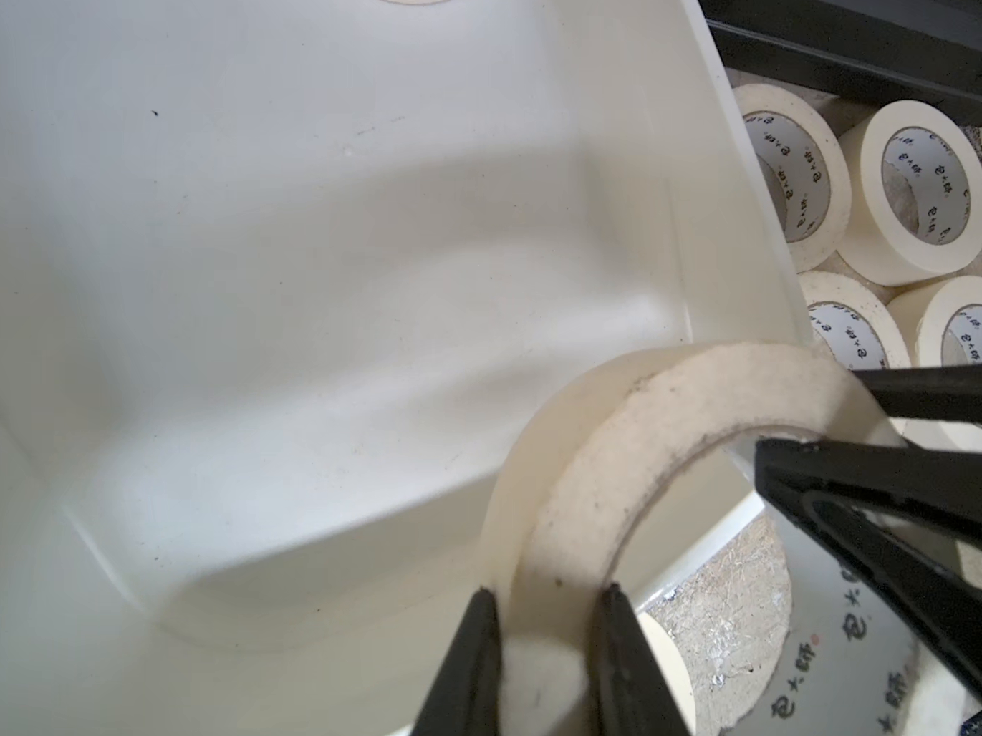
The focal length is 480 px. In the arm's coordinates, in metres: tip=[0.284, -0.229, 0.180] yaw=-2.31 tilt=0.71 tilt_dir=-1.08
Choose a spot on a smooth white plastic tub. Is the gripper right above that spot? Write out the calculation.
Smooth white plastic tub: pixel (268, 223)
Where the gripper would land: (553, 620)
Error right in the image ~ -0.103 m
Error up in the image ~ 0.138 m
Image right, in the arm's axes = (cos(yaw), sin(yaw)) = (cos(-2.31), sin(-2.31)) = (-0.674, -0.739)
Image up, in the arm's axes = (-sin(yaw), cos(yaw)) = (0.739, -0.674)
Move = error right * image right + error up * image up = -0.103 * (-0.674, -0.739) + 0.138 * (0.739, -0.674) = (0.171, -0.017) m
Target = tip + move = (0.284, -0.229) + (0.171, -0.017) = (0.455, -0.246) m
Length of the move = sqrt(0.171**2 + (-0.017)**2) = 0.172 m
Lined up (within 0.02 m)? 0.172 >= 0.02, so no
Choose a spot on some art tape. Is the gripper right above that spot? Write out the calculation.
Art tape: pixel (904, 243)
Where the gripper would land: (553, 620)
Error right in the image ~ 0.279 m
Error up in the image ~ 0.153 m
Image right, in the arm's axes = (cos(yaw), sin(yaw)) = (cos(-2.31), sin(-2.31)) = (-0.674, -0.739)
Image up, in the arm's axes = (-sin(yaw), cos(yaw)) = (0.739, -0.674)
Move = error right * image right + error up * image up = 0.279 * (-0.674, -0.739) + 0.153 * (0.739, -0.674) = (-0.075, -0.309) m
Target = tip + move = (0.284, -0.229) + (-0.075, -0.309) = (0.209, -0.538) m
Length of the move = sqrt((-0.075)**2 + (-0.309)**2) = 0.318 m
Lined up (within 0.02 m)? 0.318 >= 0.02, so no
